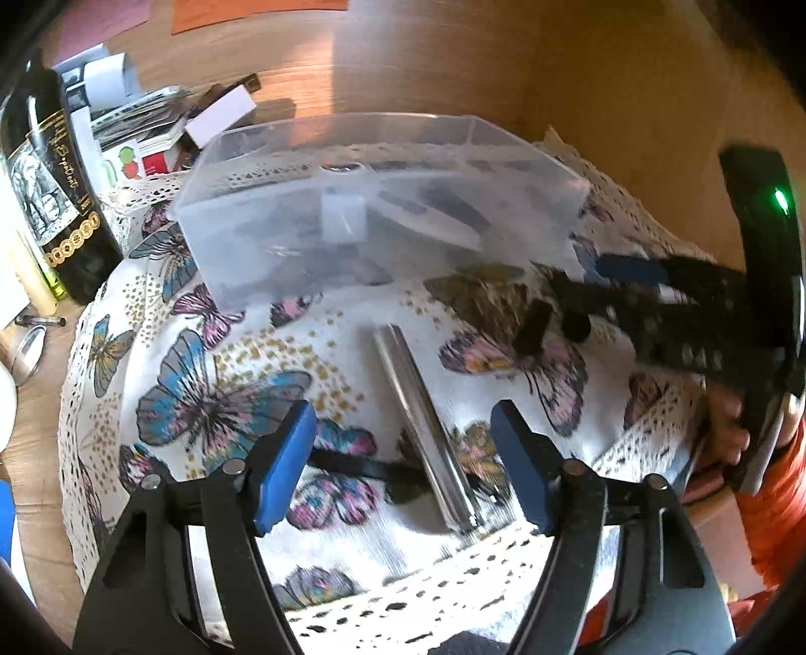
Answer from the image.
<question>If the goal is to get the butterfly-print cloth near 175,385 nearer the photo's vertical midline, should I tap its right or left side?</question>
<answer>left</answer>
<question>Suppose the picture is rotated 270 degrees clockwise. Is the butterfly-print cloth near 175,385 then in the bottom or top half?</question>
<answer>bottom</answer>
